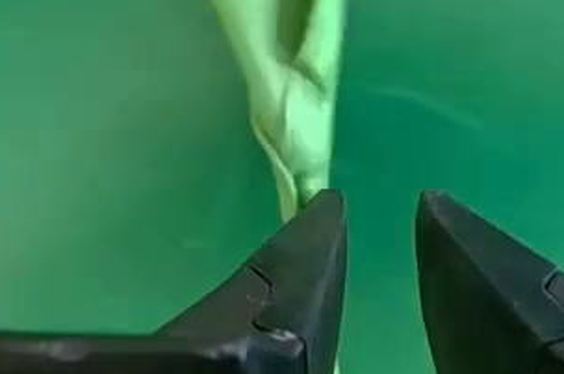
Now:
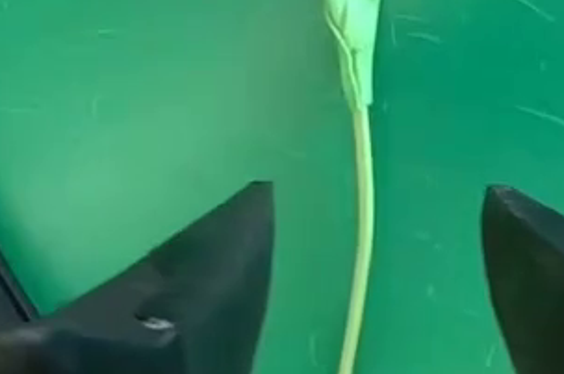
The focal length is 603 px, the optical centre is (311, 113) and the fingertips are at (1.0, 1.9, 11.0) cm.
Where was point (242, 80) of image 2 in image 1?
[68, 184]
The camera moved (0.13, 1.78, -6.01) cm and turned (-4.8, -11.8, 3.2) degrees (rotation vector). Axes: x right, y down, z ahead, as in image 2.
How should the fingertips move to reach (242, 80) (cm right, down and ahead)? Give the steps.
In image 1: (68, 184)
Lens distortion: small
Corrected for the turn = (68, 184) rotated by (4.8, 11.8, -3.2) degrees = (207, 140)
Shift in y = 140 - 80 = 60 px
Pixels from centre = 140 - 113 = 27 px
Depth = (focal length * move down - pixels from centre * move ahead) / shift = (603 * 1.78 - 27 * (-6.01)) / 60 = (1073.34 - (-162.27)) / 60 = 1235.61 / 60 = 20.6 cm
Right of the camera = (x - centre x) * depth / focal length = (242 - 311) * 20.6 / 603 = -2.4 cm
Down from the camera = (y - centre y) * depth / focal length = (80 - 113) * 20.6 / 603 = -1.1 cm
Offset = (right, down, depth) - fingertips = (-2.4, -1.1, 20.6) - (1.0, 1.9, 11.0) = (-3.4, -3.0, 9.6) cm
Between the fingers? no
